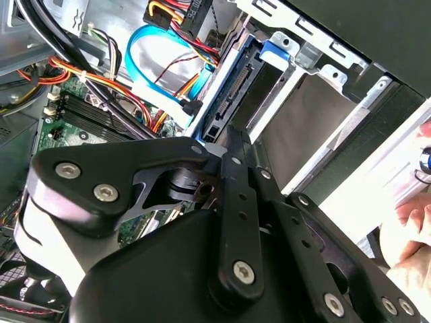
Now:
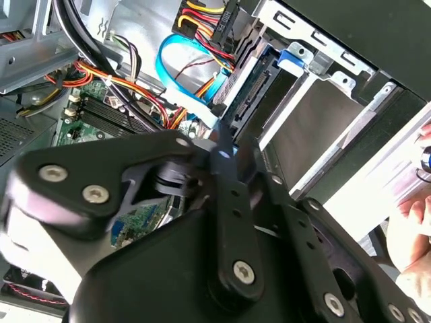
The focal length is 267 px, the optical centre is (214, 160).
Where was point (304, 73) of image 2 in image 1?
[290, 67]
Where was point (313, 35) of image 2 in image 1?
[298, 22]
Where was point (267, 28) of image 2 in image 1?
[251, 18]
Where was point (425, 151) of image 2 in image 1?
[424, 152]
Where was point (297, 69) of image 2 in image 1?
[282, 62]
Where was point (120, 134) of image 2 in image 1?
[103, 134]
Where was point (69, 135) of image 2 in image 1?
[50, 135]
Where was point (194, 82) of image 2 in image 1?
[180, 79]
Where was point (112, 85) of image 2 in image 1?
[88, 81]
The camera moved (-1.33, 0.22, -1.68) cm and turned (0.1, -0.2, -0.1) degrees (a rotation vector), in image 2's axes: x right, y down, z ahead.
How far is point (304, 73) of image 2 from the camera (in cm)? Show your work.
In image 1: (290, 67)
Lens distortion: small
Without the rotation = (290, 67) rotated by (-0.1, 0.2, 0.1) degrees = (291, 68)
Disparity in x = 291 - 304 = -13 px
Pixels from centre = 291 - 214 = 77 px
Depth = (focal length * move right - pixels from centre * move ahead) / disparity = (267 * (-1.33) - 77 * (-1.68)) / (-13) = (-355.11 - (-129.36)) / (-13) = -225.75 / (-13) = 17.4 cm
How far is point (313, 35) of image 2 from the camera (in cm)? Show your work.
In image 1: (298, 22)
Lens distortion: small
Without the rotation = (298, 22) rotated by (-0.1, 0.2, 0.1) degrees = (299, 23)
Disparity in x = 299 - 313 = -14 px
Pixels from centre = 299 - 214 = 85 px
Depth = (focal length * move right - pixels from centre * move ahead) / disparity = (267 * (-1.33) - 85 * (-1.68)) / (-14) = (-355.11 - (-142.8)) / (-14) = -212.31 / (-14) = 15.2 cm
